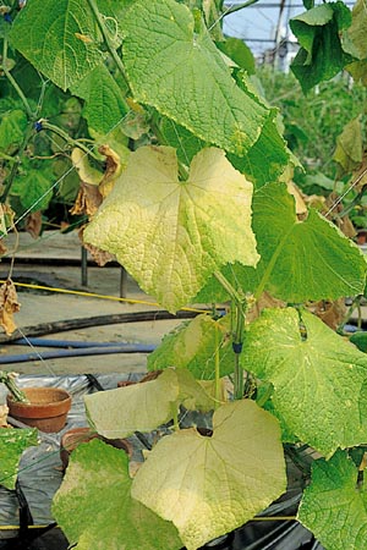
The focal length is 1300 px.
Measured in 3D, the distance from the dried leaf at (109, 170) to the large leaf at (176, 221) is 53 cm.
The estimated depth of the dried leaf at (109, 170) from the camera is 220 cm.
Weighing the spot at (228, 432) against the spot at (308, 16) for camera distance, the nearer is the spot at (228, 432).
The large leaf at (176, 221) has a depth from the camera of 170 cm.
